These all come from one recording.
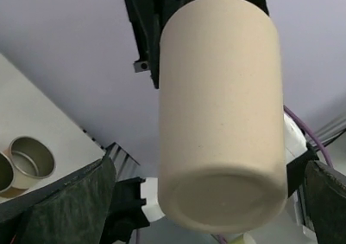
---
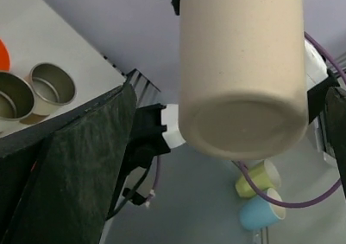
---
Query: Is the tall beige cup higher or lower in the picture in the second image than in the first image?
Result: higher
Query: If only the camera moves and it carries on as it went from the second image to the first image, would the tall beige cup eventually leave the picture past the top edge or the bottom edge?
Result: the bottom edge
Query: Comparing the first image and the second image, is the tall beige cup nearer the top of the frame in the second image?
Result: yes
